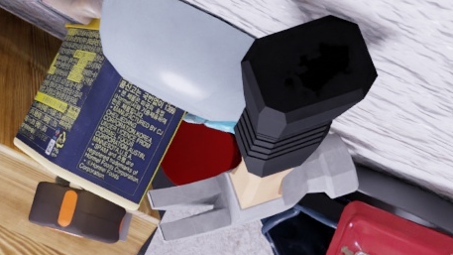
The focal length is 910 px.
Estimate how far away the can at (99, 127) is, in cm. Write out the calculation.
Opposite edges: (96, 22), (32, 159)
True size across the line of sight ≈ 10.3 cm
Apparent size = √((96 - 32)² + (159 - 22)²) = 151 px
Depth = focal length × true size / apparent size = 910 × 10.3 / 151 = 62.1 cm
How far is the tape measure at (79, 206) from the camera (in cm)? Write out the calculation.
Opposite edges: (33, 197), (129, 225)
True size across the line of sight ≈ 6.9 cm
Apparent size = √((129 - 33)² + (225 - 197)²) = 100 px
Depth = focal length × true size / apparent size = 910 × 6.9 / 100 = 62.8 cm
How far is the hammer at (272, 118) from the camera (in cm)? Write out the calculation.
Opposite edges: (354, 24), (165, 239)
True size across the line of sight ≈ 14.5 cm
Apparent size = √((354 - 165)² + (239 - 24)²) = 286 px
Depth = focal length × true size / apparent size = 910 × 14.5 / 286 = 46.1 cm
